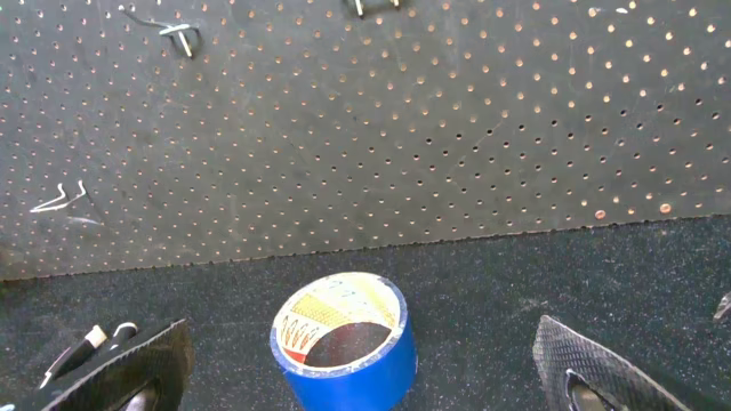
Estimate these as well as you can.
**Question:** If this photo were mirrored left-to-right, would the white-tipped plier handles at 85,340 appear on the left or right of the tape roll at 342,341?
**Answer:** right

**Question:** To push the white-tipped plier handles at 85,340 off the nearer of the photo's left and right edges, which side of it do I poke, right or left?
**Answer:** right

